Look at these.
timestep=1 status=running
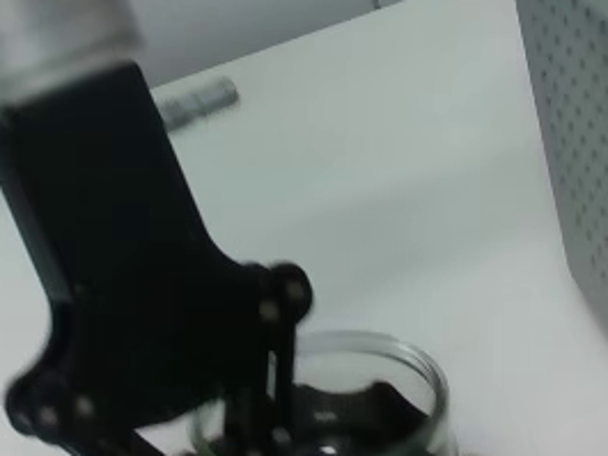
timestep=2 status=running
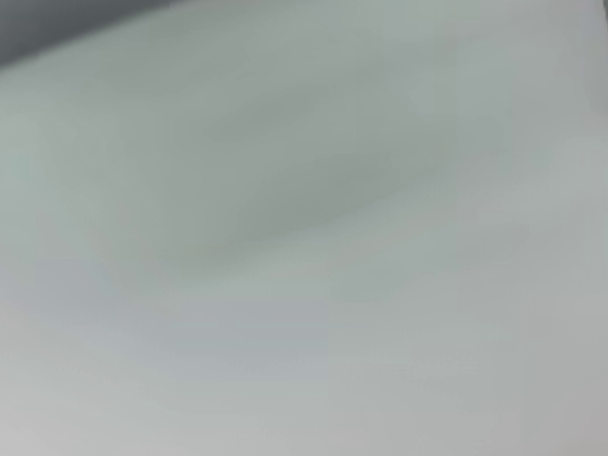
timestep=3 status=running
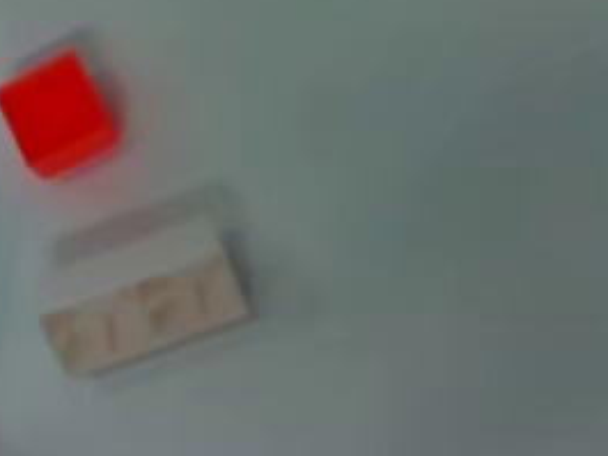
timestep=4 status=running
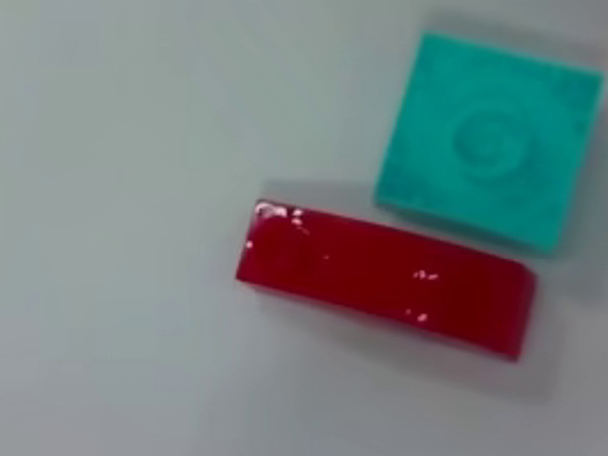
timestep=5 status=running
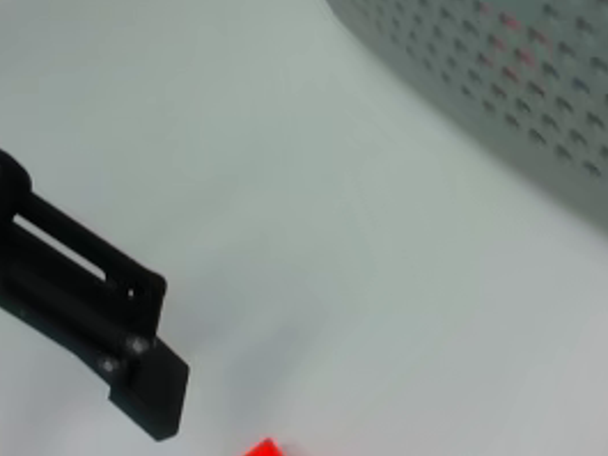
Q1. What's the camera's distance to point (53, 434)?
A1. Roughly 15.7 in.

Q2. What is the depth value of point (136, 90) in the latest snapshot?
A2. Roughly 20.1 in.

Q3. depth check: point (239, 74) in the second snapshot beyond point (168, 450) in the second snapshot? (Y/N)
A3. Y.

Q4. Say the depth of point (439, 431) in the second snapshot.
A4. Roughly 17.5 in.

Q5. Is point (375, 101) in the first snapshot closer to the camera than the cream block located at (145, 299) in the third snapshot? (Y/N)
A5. N.

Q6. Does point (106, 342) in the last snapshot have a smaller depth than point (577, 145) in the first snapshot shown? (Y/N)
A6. Y.

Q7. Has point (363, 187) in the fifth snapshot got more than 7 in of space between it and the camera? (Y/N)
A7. Y.

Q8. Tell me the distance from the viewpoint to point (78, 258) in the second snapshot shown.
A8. Roughly 22.8 in.

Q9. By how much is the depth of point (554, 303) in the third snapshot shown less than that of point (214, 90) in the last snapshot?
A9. 10.3 in.

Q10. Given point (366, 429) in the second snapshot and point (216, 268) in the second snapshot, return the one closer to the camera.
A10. Point (366, 429) in the second snapshot.

